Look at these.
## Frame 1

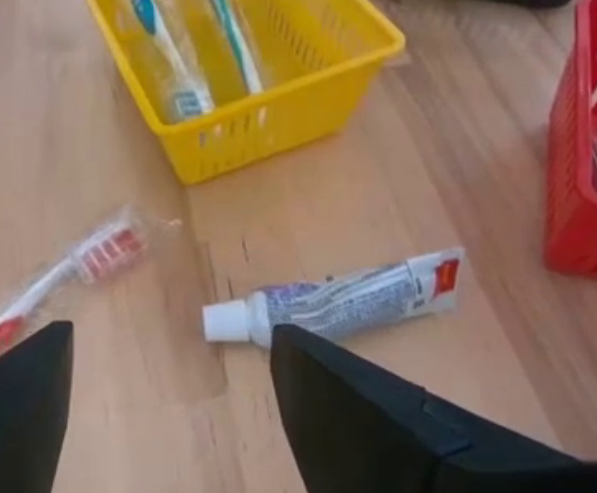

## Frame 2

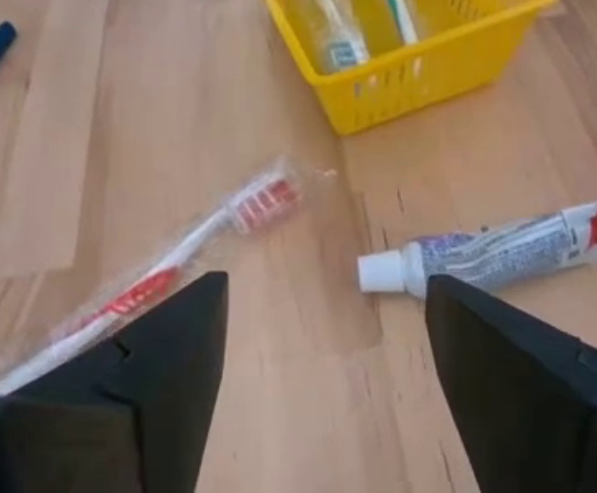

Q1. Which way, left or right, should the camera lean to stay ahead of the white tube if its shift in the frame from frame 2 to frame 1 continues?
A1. Left.

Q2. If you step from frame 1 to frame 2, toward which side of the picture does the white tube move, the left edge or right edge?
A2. Right edge.

